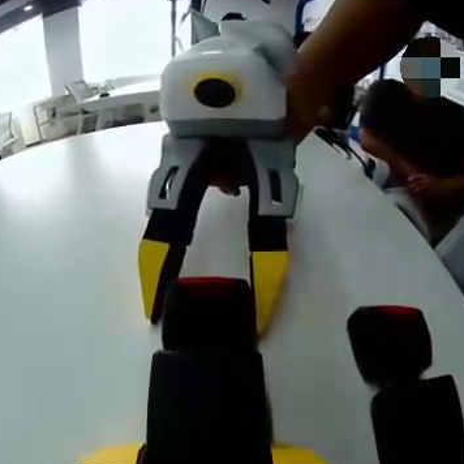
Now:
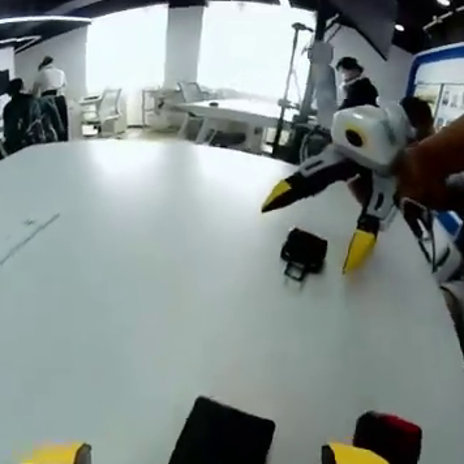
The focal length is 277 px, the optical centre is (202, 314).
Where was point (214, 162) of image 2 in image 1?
[113, 140]
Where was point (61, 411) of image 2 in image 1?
[18, 439]
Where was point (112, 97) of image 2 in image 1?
[4, 121]
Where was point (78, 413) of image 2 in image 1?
[35, 435]
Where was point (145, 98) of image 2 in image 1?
[37, 113]
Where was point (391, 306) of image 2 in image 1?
[337, 214]
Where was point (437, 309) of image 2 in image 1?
[384, 207]
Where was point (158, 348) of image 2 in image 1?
[98, 330]
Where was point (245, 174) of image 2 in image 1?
[147, 140]
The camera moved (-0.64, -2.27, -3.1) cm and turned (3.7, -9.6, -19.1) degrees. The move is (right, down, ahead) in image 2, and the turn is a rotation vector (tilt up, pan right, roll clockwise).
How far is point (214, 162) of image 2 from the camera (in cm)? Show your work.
Same point in image 1: (113, 140)
Lens distortion: too large to triangulate
Estimated depth ≈ 52.6 cm
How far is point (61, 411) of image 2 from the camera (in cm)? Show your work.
Same point in image 1: (18, 439)
Lens distortion: too large to triangulate
Estimated depth ≈ 16.8 cm
